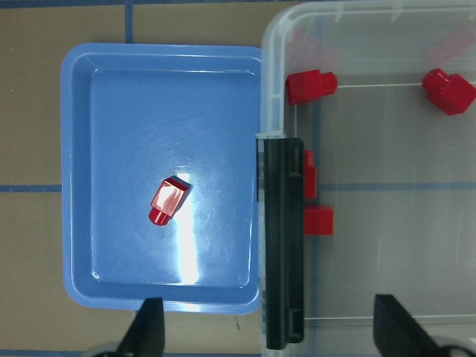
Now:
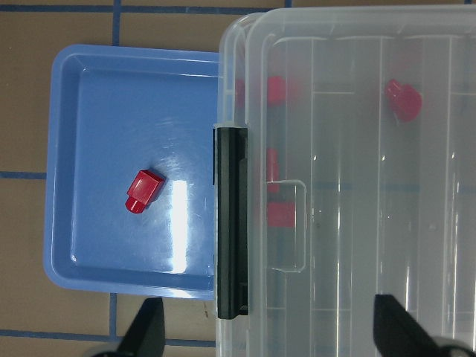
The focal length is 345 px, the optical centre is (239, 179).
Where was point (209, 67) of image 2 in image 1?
[233, 63]
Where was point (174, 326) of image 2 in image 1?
[203, 341]
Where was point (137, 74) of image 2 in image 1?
[154, 73]
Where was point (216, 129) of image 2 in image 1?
[261, 139]
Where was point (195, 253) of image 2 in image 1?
[224, 264]
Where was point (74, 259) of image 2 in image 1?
[95, 276]
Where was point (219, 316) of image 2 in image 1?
[268, 346]
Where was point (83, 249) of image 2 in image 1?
[105, 265]
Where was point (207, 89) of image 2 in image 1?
[231, 87]
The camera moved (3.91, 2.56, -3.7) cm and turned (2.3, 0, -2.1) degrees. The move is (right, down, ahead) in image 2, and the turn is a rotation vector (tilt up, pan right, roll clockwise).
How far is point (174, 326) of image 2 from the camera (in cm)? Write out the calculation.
Match in image 1: (203, 341)
Lens distortion: small
With the camera's turn undone = (203, 341) rotated by (-2.3, 0, 2.1) degrees = (196, 357)
Disparity in y = 357 − 326 = 31 px
Pixels from centre = 357 − 179 = 178 px
Depth = (focal length × move down − pixels from centre × move ahead) / disparity = (345 × 2.56 − 178 × (-3.7)) / 31 = (883.2 − (-658.6)) / 31 = 1541.8 / 31 = 49.7 cm
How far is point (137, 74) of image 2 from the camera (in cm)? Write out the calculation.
Match in image 1: (154, 73)
Lens distortion: small
With the camera's turn undone = (154, 73) rotated by (-2.3, 0, 2.1) degrees = (159, 85)
Disparity in x = 159 − 137 = 22 px
Pixels from centre = 159 − 239 = -80 px
Depth = (focal length × move right − pixels from centre × move ahead) / disparity = (345 × 3.91 − (-80) × (-3.7)) / 22 = (1348.95 − 296) / 22 = 1052.95 / 22 = 47.9 cm
